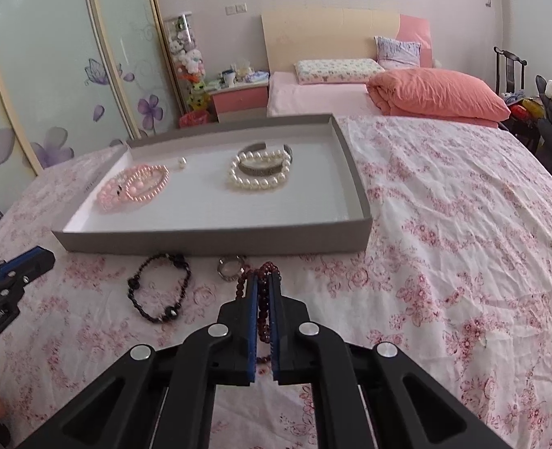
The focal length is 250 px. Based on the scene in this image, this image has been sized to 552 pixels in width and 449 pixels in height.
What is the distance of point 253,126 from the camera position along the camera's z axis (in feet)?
1.073

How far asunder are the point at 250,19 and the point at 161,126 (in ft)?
3.869

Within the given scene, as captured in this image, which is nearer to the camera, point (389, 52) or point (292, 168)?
point (292, 168)

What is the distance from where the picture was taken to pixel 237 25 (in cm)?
159.7

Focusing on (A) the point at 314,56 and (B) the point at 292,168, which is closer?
(B) the point at 292,168

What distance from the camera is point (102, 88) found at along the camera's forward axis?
1063 mm

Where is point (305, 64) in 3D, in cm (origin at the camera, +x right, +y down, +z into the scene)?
(23.8, -118.8, 160.1)

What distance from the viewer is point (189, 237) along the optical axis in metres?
0.182

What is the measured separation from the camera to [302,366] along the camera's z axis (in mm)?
66

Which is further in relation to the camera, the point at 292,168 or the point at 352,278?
the point at 292,168

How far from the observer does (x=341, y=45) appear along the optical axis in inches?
64.31

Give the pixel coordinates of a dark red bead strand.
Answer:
[263,303]

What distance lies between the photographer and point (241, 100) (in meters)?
1.765

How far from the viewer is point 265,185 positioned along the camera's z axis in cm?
25.2

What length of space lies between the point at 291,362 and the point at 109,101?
1.675 meters

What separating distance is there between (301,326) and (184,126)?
2063 millimetres

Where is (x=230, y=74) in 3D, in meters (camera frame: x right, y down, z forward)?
(-0.353, -1.196, 1.732)

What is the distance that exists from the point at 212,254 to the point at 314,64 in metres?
1.876
